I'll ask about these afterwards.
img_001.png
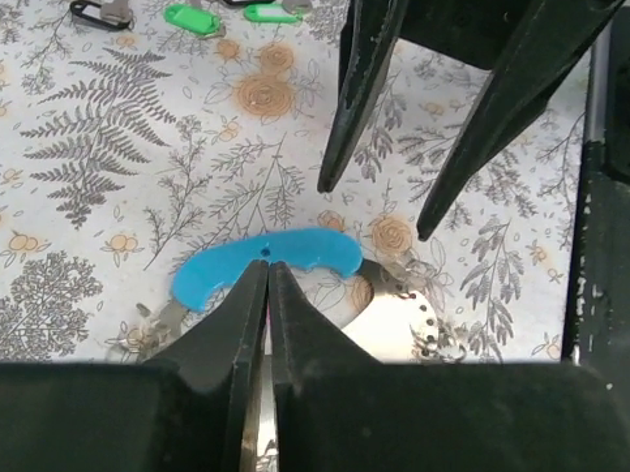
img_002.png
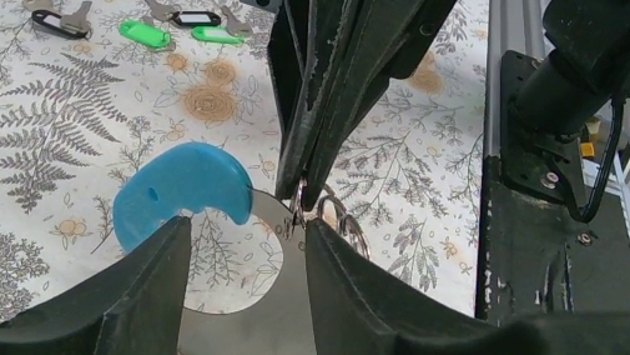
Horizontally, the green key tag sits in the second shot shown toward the left.
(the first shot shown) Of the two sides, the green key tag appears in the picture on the left.
